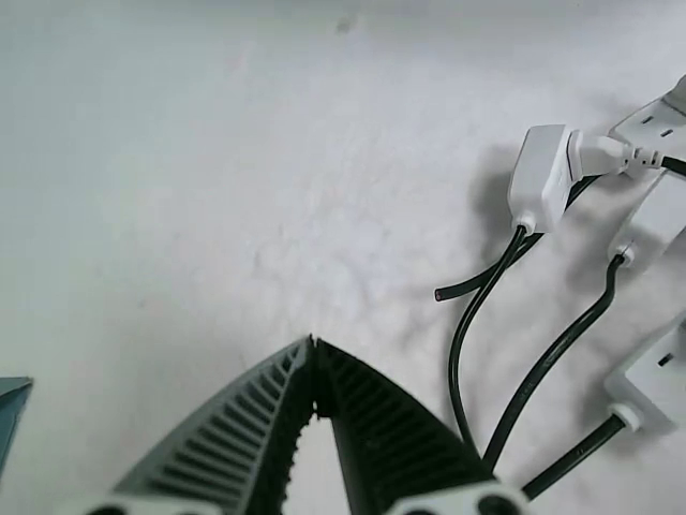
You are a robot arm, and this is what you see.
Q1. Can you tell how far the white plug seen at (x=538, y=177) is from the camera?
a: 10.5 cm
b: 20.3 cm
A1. b: 20.3 cm

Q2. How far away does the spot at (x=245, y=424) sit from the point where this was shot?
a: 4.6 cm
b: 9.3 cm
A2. b: 9.3 cm

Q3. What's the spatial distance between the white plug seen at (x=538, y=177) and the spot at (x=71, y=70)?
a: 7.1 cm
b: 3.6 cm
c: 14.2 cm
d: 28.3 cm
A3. d: 28.3 cm

